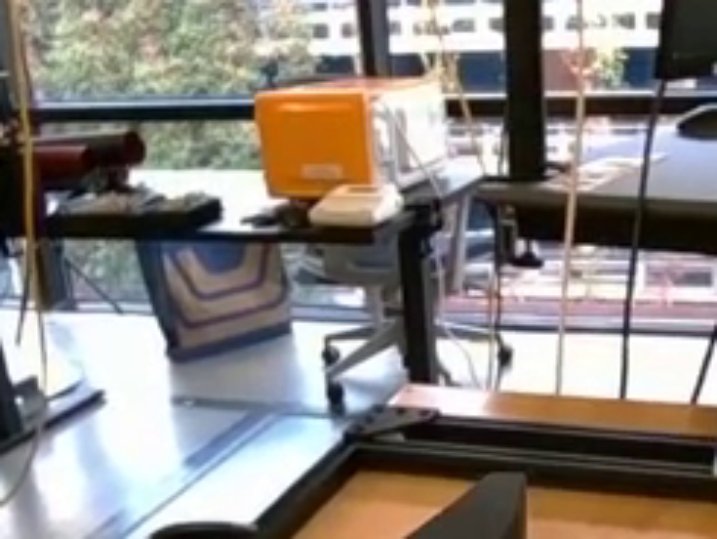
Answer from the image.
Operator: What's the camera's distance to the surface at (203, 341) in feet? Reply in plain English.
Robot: It's about 12.2 feet away.
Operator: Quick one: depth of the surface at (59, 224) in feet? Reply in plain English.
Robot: 7.7 feet from the camera.
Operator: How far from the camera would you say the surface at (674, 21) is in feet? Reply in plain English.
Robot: Roughly 3.1 feet.
